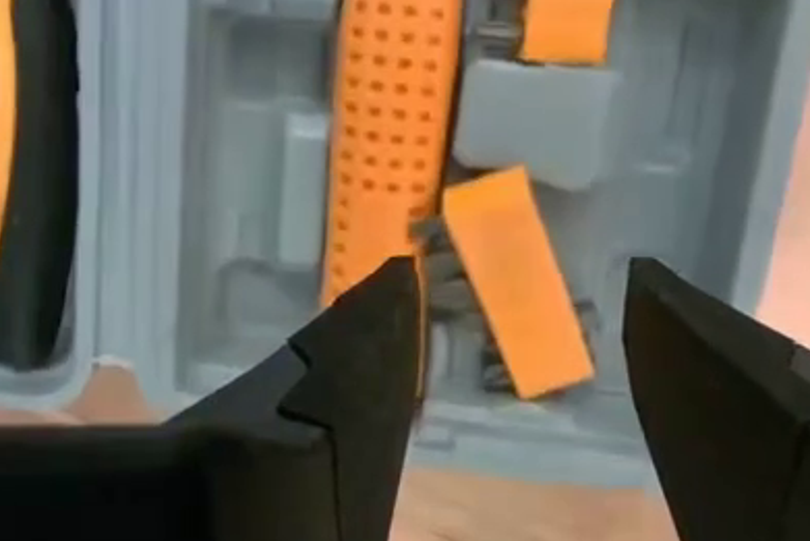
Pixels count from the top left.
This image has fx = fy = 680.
| camera range to the orange screwdriver handle @ (380, 121) | 12.9 cm. |
| lateral gap from the jaws to the orange screwdriver handle @ (380, 121) | Left 2.9 cm. |
| the small orange bit holder @ (516, 276) approach-axis distance ahead of gripper | 2.3 cm. |
| the small orange bit holder @ (516, 276) lateral offset from the gripper axis | Left 0.3 cm. |
